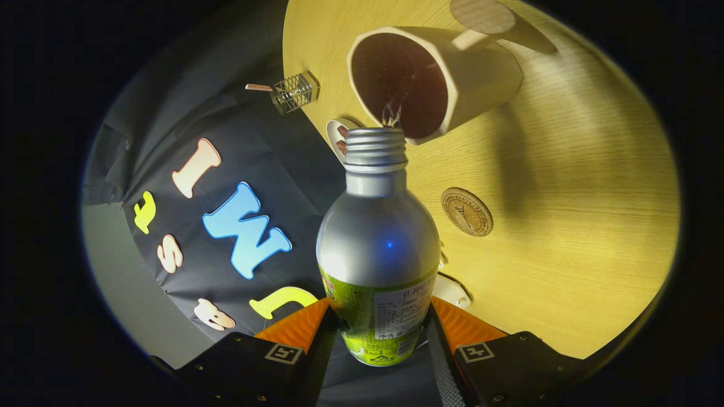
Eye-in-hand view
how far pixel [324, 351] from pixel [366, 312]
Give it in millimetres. Close to 41 millimetres.
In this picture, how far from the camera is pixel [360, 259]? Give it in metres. I'd estimate 0.079 metres.
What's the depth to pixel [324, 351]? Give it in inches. Looks like 3.3 inches.
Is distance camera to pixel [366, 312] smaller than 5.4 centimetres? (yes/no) No
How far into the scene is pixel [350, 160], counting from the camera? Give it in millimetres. Approximately 86 millimetres.
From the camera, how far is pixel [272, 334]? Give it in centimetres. About 8.0 centimetres.
